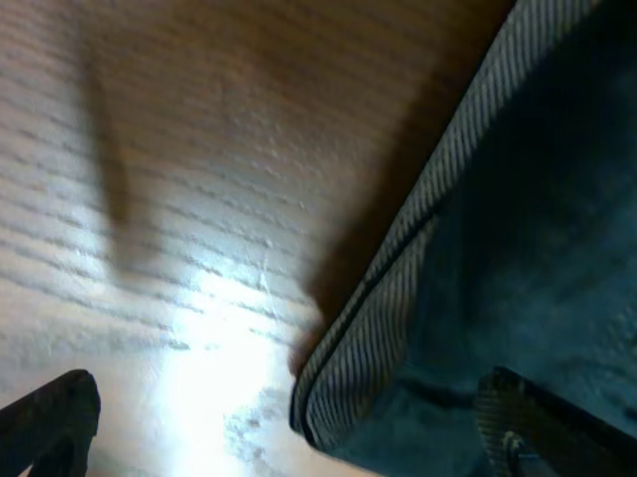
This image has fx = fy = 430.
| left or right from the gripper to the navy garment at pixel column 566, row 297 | Right. |
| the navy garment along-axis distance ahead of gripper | 0.043 meters. |
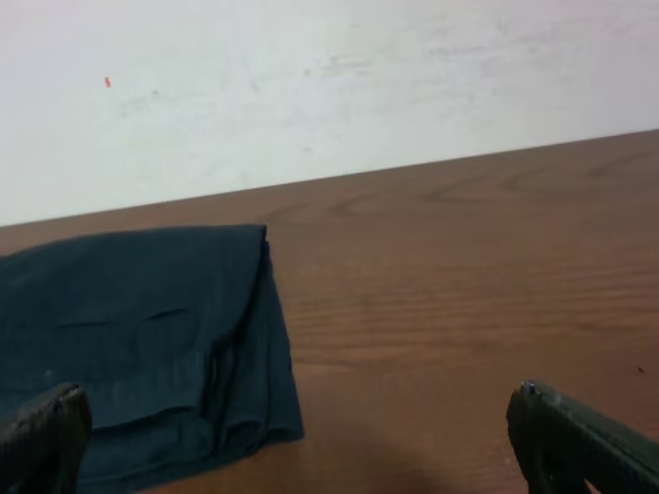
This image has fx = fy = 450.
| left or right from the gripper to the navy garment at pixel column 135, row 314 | Left. |
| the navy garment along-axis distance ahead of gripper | 0.193 meters. |
